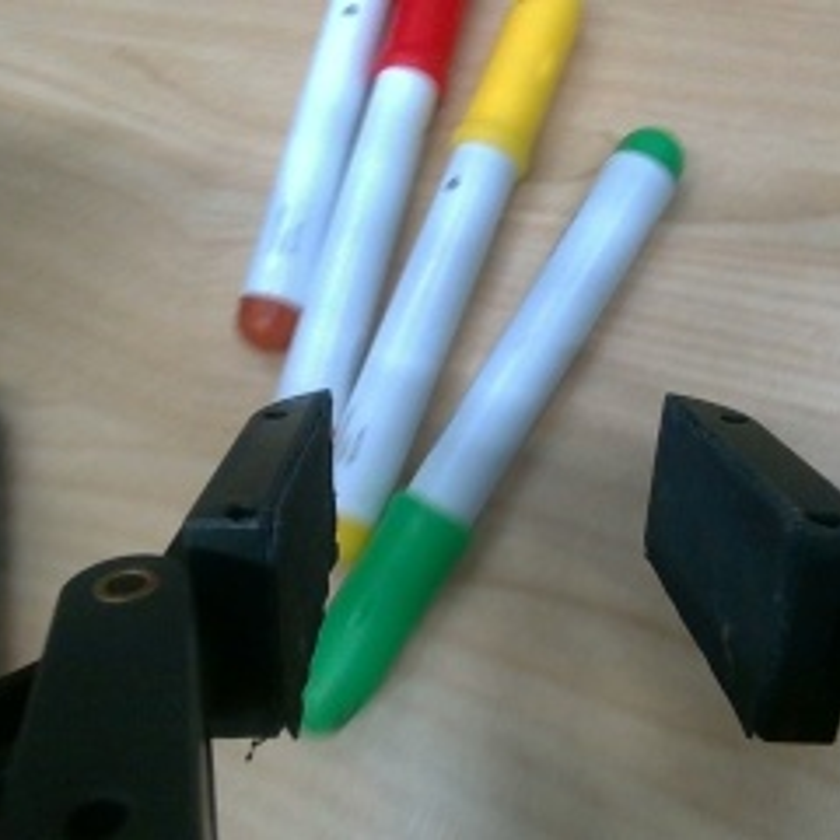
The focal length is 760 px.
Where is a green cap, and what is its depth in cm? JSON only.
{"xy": [418, 547], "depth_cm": 14.0}
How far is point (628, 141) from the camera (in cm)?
15.4
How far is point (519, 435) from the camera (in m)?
0.15
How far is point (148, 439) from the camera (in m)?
0.17
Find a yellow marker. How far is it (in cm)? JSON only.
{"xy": [488, 155], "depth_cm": 15.7}
